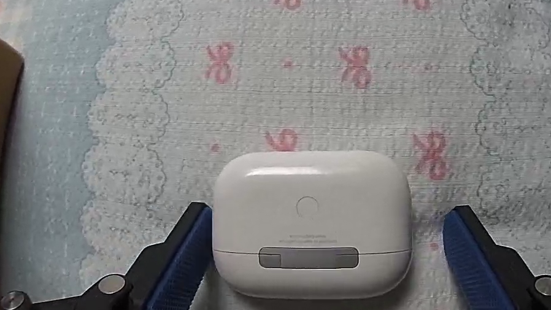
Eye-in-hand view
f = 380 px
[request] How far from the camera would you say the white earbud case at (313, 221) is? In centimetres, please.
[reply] about 9.7 cm
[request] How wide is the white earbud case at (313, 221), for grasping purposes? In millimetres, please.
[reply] about 56 mm
